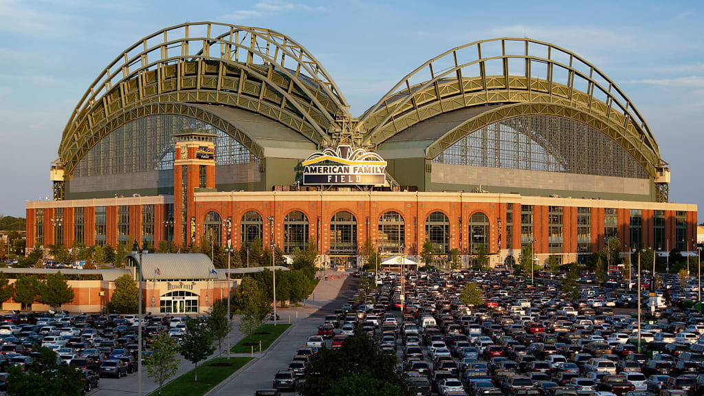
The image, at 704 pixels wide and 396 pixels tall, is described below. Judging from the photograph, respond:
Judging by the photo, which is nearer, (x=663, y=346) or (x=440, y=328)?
(x=663, y=346)

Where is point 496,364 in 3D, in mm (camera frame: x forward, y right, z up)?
(55125, 9198, -10603)

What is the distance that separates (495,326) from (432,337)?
350 inches

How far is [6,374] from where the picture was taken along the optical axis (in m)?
49.5

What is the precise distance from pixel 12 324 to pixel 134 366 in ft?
80.5

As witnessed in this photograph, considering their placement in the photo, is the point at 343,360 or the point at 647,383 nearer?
the point at 343,360

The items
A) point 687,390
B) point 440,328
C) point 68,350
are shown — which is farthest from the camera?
point 440,328

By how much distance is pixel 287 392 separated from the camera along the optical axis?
49625 mm

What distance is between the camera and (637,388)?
47.6 m

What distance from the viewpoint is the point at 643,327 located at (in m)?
72.1

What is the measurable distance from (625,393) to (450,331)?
86.1 feet

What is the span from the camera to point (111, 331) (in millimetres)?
74250

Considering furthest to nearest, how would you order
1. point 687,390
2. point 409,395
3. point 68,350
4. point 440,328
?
point 440,328, point 68,350, point 687,390, point 409,395

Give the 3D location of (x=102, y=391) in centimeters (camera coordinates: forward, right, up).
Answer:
(5150, -1491, -1155)

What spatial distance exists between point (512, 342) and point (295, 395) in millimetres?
21171

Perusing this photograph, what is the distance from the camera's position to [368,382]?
118 feet

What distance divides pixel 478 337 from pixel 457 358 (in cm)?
477

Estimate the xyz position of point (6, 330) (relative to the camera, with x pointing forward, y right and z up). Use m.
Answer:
(73.44, -29.39, -11.26)

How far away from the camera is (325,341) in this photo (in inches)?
2773

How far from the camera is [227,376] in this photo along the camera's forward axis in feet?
182

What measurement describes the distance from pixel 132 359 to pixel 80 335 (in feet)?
42.8

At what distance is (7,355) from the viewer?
2253 inches

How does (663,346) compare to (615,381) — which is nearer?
(615,381)
